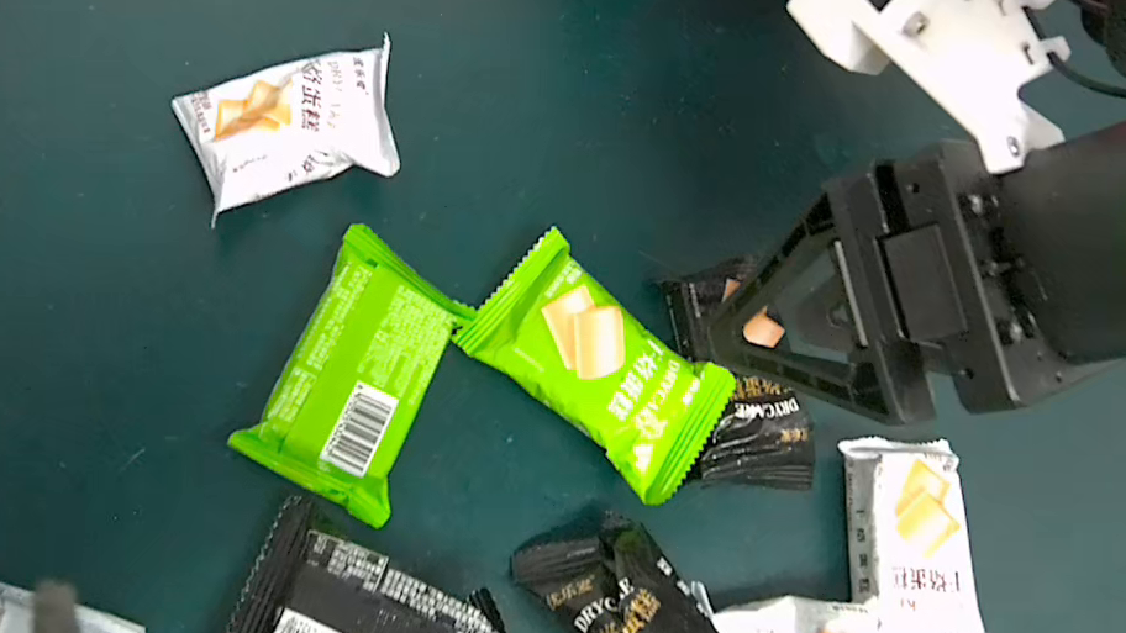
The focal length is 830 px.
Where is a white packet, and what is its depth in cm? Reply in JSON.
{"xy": [283, 126], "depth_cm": 28.3}
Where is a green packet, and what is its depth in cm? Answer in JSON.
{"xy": [554, 331], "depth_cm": 28.5}
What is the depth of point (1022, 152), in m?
0.237
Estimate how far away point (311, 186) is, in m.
0.298
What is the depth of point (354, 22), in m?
0.332
